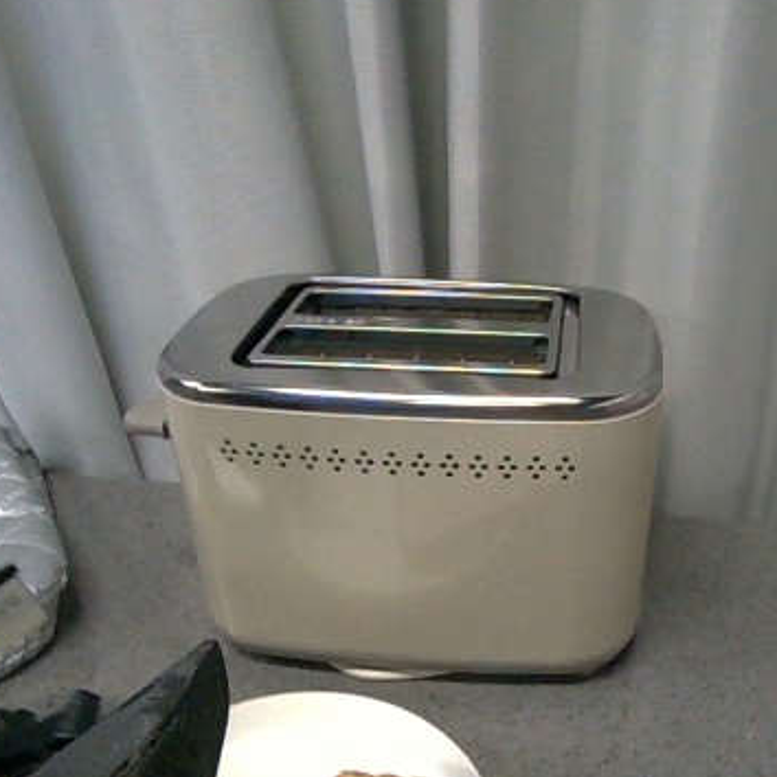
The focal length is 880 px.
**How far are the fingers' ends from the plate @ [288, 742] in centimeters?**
38.0 centimeters

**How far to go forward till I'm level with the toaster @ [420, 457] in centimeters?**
28.1 centimeters

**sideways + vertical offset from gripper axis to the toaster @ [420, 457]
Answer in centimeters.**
4.5 centimeters to the left, 13.0 centimeters down

